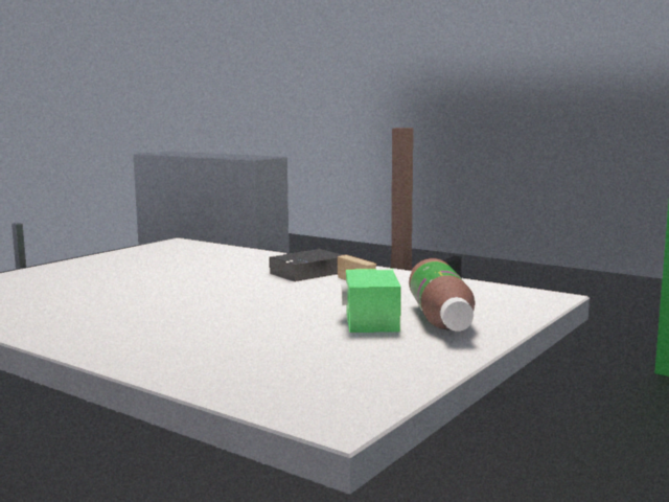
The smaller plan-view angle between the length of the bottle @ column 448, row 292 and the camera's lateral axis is 87°.
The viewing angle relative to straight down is 79°.
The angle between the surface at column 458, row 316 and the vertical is 0°.
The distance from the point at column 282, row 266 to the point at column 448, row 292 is 31.3 centimeters.
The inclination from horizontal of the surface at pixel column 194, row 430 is 90°.
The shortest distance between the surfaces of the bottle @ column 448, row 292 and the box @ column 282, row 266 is 17.4 centimeters.
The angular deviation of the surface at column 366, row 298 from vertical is 0°.
